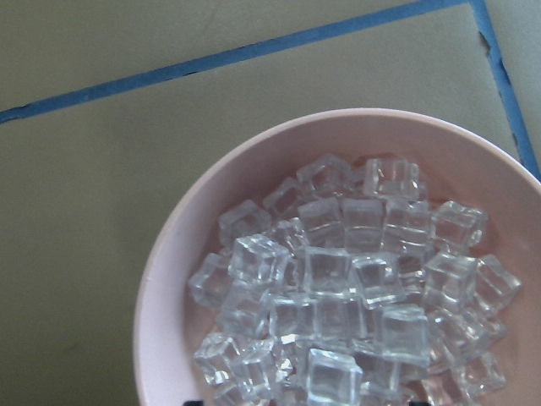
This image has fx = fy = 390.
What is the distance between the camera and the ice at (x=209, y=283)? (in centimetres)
Approximately 21.7 centimetres.
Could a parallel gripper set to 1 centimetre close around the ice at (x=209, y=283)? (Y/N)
N
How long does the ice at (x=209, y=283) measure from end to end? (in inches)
Around 1.1 inches long.
